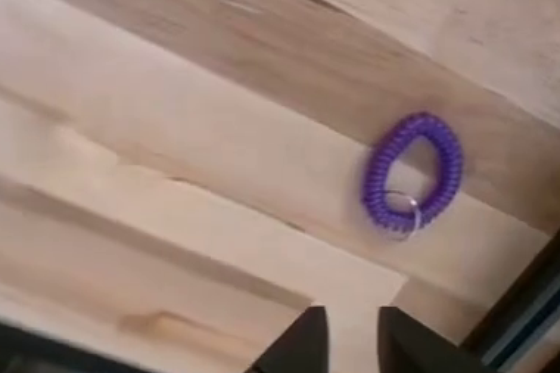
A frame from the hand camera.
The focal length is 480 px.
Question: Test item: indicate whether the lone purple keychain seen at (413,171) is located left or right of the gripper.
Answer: right

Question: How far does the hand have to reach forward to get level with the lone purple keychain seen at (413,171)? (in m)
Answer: 0.127m

